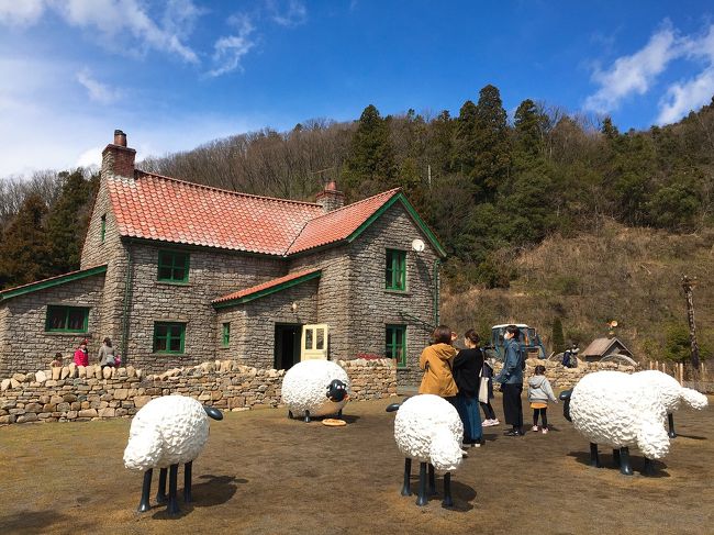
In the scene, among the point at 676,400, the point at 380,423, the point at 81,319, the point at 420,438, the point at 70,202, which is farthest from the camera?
the point at 70,202

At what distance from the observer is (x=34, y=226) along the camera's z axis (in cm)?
3862

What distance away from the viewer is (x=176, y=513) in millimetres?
5727

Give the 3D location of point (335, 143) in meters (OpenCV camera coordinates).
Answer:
(-2.55, -14.79, 66.19)

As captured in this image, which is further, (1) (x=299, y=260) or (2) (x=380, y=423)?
(1) (x=299, y=260)

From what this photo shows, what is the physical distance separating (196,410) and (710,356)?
3237 cm

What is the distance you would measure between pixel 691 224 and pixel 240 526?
5122 cm

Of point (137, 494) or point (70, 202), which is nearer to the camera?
point (137, 494)

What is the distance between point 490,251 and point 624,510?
4066 cm

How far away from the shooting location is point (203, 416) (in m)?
6.17

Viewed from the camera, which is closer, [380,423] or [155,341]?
[380,423]

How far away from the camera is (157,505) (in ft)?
19.7

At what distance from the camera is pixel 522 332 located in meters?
27.0

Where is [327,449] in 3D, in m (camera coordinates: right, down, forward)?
(-0.48, 3.02, 9.20)

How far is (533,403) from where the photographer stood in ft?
34.8

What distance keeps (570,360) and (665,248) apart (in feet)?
84.9

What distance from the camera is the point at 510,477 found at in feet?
23.5

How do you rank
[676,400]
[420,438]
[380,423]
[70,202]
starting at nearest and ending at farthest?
[420,438]
[676,400]
[380,423]
[70,202]

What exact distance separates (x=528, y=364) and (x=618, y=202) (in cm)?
3424

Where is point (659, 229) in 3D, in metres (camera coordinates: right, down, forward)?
(26.07, -3.31, 47.84)

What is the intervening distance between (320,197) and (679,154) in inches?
1739

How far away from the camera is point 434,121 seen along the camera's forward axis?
2458 inches

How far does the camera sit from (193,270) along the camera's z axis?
20656mm
